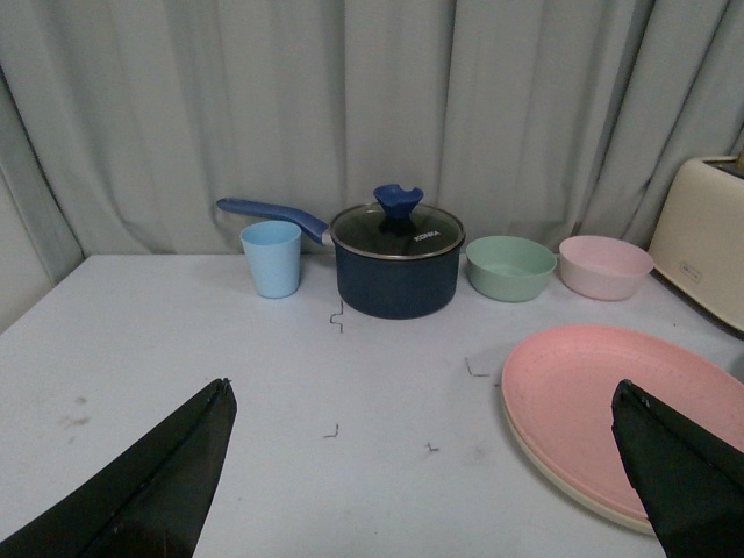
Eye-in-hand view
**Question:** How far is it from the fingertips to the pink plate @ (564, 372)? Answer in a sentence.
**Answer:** Measured from the fingertips, the pink plate @ (564, 372) is 424 mm away.

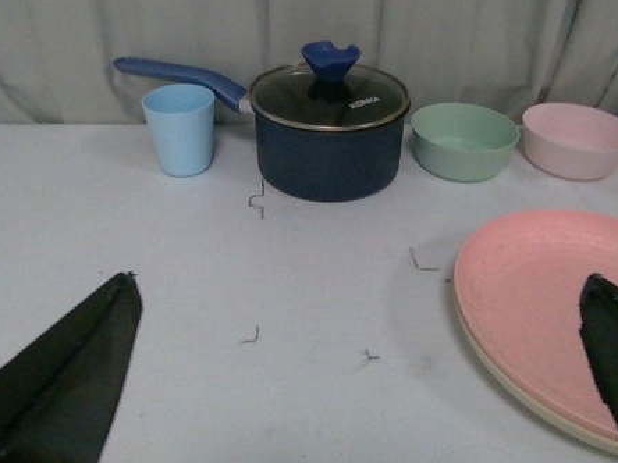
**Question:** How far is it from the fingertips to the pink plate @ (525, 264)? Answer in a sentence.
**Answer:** Measured from the fingertips, the pink plate @ (525, 264) is 422 mm away.

